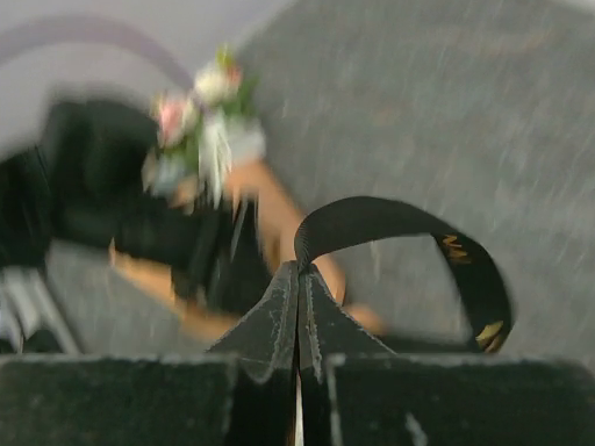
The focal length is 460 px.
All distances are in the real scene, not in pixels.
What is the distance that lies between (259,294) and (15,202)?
18.2 centimetres

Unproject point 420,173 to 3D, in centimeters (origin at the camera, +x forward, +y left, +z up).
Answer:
(49.5, -13.5, 5.4)

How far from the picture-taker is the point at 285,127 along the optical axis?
1.907ft

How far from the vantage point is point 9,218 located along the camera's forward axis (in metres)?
0.28

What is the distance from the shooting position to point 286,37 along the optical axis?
2.146ft

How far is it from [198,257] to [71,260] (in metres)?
0.33

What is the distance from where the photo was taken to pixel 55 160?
27.8cm

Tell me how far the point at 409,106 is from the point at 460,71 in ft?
0.25

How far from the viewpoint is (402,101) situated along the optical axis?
543 millimetres

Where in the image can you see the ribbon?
(447, 250)

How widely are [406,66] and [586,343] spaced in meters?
0.37

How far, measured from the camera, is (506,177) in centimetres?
46.3

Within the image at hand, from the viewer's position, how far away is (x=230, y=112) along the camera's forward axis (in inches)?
21.32

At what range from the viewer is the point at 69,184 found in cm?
29.2

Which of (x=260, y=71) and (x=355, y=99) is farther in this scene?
(x=260, y=71)

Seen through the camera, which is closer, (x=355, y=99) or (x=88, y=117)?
(x=88, y=117)

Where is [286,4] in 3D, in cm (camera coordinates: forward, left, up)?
(68.7, 1.7, 33.7)

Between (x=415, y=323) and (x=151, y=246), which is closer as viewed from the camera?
(x=151, y=246)
